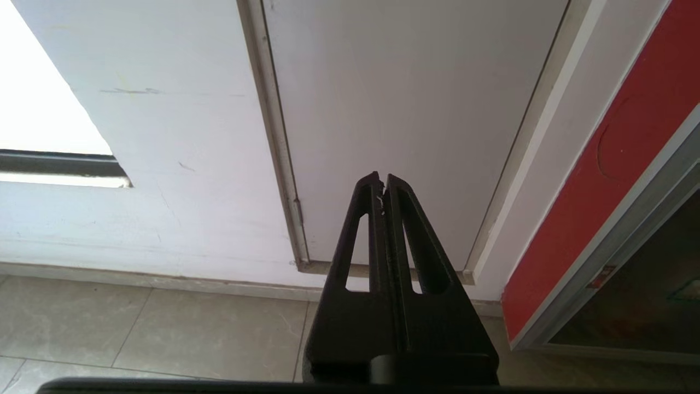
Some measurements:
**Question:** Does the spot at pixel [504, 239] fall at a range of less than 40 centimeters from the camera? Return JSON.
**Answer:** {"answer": false}

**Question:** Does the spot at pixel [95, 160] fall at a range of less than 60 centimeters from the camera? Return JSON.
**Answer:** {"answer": false}

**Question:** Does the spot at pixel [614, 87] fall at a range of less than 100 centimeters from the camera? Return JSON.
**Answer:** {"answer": true}

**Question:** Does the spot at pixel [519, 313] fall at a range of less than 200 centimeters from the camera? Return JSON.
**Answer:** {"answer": true}

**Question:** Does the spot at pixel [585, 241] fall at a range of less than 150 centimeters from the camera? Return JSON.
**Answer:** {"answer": true}

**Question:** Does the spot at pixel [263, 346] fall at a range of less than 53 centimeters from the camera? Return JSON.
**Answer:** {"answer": false}

